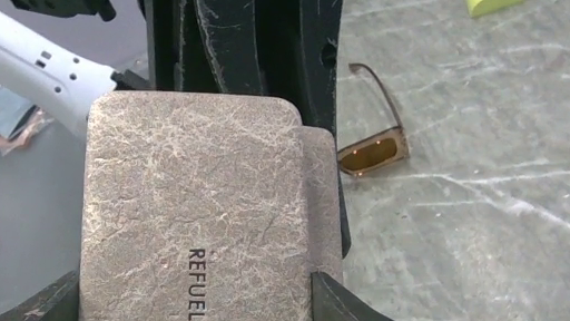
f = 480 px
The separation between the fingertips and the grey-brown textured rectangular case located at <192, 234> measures 1.8 centimeters.
